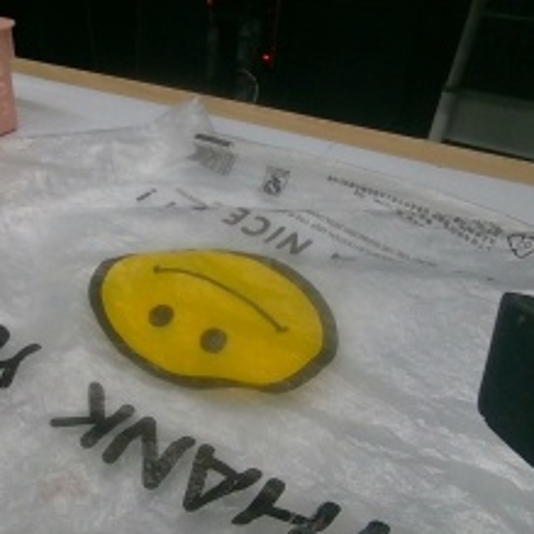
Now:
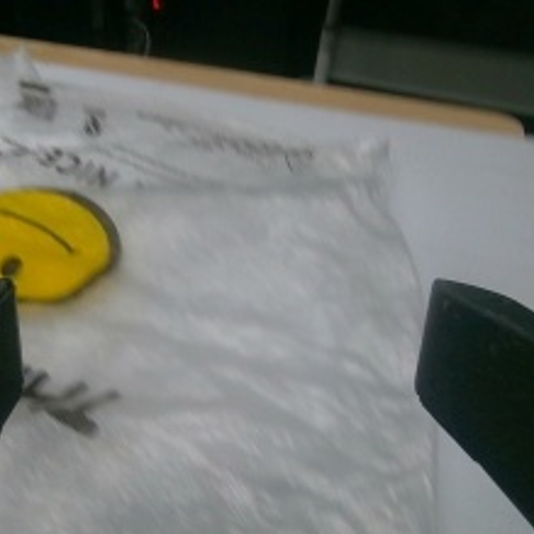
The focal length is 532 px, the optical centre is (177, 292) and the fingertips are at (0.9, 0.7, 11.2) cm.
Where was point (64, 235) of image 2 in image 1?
[268, 308]
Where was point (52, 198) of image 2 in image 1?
[248, 263]
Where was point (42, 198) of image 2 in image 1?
[237, 262]
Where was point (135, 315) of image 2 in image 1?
[371, 418]
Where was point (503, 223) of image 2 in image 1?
out of view
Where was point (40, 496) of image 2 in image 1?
out of view
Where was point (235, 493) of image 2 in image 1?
out of view
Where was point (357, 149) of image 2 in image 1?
out of view
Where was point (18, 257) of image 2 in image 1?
[220, 329]
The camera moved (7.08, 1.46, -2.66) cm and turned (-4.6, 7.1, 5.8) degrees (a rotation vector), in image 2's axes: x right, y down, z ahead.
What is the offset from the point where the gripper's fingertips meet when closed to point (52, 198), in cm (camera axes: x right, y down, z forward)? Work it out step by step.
Match in image 1: (248, 263)
Lens distortion: small
With the camera's turn undone = (248, 263) rotated by (4.6, -7.1, -5.8) degrees = (177, 217)
Disparity in x = 177 - 52 = 125 px
Pixels from centre = 177 - 177 = 0 px
Depth = (focal length × move right - pixels from centre × move ahead) / disparity = (532 × 7.08 - 0 × (-2.66)) / 125 = (3766.56 - 0) / 125 = 3766.56 / 125 = 30.1 cm
Right of the camera = (x - centre x) × depth / focal length = (52 - 177) × 30.1 / 532 = -7.1 cm
Down from the camera = (y - centre y) × depth / focal length = (198 - 292) × 30.1 / 532 = -5.3 cm
From the fingertips = (right, down, depth) - fingertips = (-7.1, -5.3, 30.1) - (0.9, 0.7, 11.2) = (-8.0, -6.0, 18.9) cm
Between the fingers? no
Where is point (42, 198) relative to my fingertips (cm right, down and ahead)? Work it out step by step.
Match in image 1: (237, 262)
Lens distortion: small
With the camera's turn undone = (237, 262) rotated by (4.6, -7.1, -5.8) degrees = (166, 217)
Disparity in x = 166 - 42 = 124 px
Pixels from centre = 166 - 177 = -11 px
Depth = (focal length × move right - pixels from centre × move ahead) / disparity = (532 × 7.08 - (-11) × (-2.66)) / 124 = (3766.56 - 29.26) / 124 = 3737.3 / 124 = 30.1 cm
Right of the camera = (x - centre x) × depth / focal length = (42 - 177) × 30.1 / 532 = -7.6 cm
Down from the camera = (y - centre y) × depth / focal length = (198 - 292) × 30.1 / 532 = -5.3 cm
From the fingertips = (right, down, depth) - fingertips = (-7.6, -5.3, 30.1) - (0.9, 0.7, 11.2) = (-8.5, -6.0, 18.9) cm
Between the fingers? no
